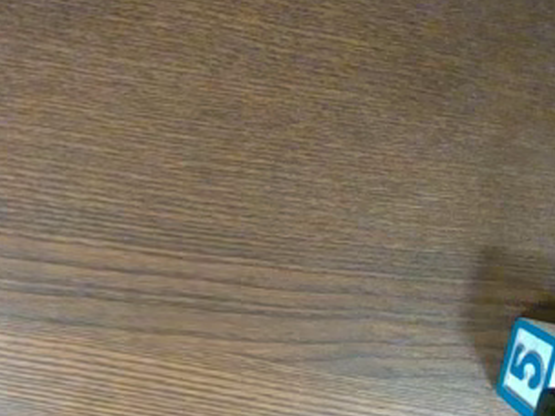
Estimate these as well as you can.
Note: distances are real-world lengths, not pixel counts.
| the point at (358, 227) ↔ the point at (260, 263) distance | 3.7 centimeters. |
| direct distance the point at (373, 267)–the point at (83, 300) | 10.4 centimeters. |
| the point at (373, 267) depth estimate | 21.4 centimeters. |
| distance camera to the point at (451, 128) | 21.4 centimeters. |
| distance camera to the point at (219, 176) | 20.9 centimeters. |
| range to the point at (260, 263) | 21.1 centimeters. |
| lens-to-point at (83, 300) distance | 20.8 centimeters. |
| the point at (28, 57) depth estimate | 20.2 centimeters. |
